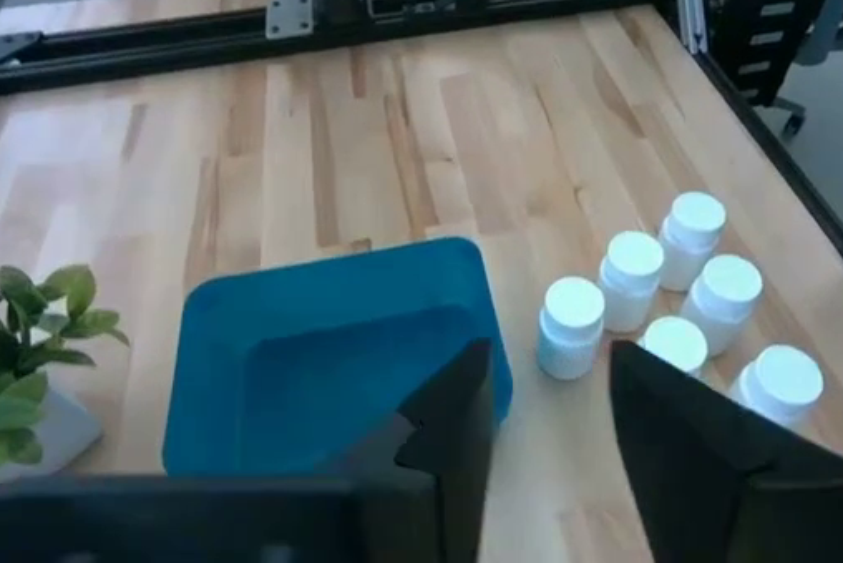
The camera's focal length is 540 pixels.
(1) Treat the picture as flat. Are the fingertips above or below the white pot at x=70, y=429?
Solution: In the picture, the fingertips are above the white pot at x=70, y=429.
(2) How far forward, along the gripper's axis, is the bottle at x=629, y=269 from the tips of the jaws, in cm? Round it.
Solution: I'd say 24 cm.
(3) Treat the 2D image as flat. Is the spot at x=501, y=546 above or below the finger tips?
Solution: In the 2D image, the spot at x=501, y=546 is below the finger tips.
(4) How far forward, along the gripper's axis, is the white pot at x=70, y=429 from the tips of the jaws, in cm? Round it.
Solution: I'd say 17 cm.
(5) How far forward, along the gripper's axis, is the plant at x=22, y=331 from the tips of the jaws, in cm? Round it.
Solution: I'd say 16 cm.
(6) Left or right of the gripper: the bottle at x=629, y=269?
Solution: Pretty sure it's right.
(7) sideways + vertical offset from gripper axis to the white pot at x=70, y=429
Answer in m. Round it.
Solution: Move the gripper 0.27 m left and 0.14 m down.
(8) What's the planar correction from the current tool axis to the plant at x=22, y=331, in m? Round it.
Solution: To line the gripper up with the plant at x=22, y=331 in its own frame, it should move 0.27 m left and 0.07 m down.
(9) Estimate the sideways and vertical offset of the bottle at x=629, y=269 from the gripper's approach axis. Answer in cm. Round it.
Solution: The alignment correction needed for the bottle at x=629, y=269 in the end effector's frame is 7 cm right and 7 cm down.
